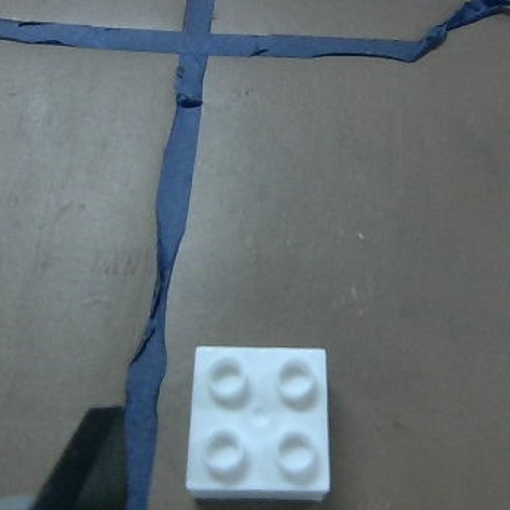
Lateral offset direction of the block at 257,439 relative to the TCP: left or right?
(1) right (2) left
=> 2
